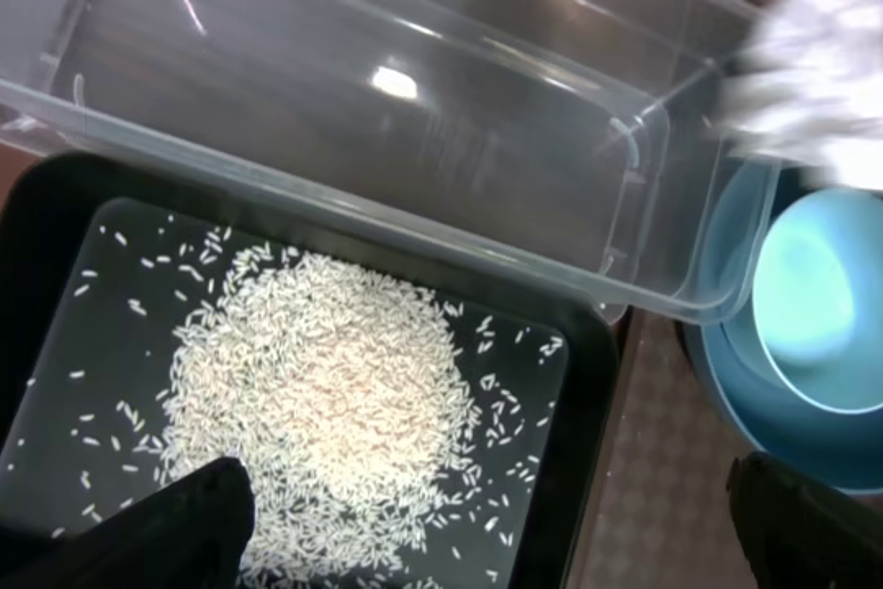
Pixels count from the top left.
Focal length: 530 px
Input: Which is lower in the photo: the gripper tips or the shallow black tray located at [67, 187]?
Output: In the photo, the gripper tips appear lower than the shallow black tray located at [67, 187].
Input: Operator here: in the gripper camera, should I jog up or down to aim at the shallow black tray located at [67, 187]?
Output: Up in the wrist-cam view.
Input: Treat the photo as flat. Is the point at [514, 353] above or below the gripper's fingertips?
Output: The point at [514, 353] appears above the gripper's fingertips in the photo.
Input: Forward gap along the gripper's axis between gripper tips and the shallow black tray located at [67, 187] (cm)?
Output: I'd say 15.9 centimetres.
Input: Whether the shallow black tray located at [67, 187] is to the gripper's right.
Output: No.
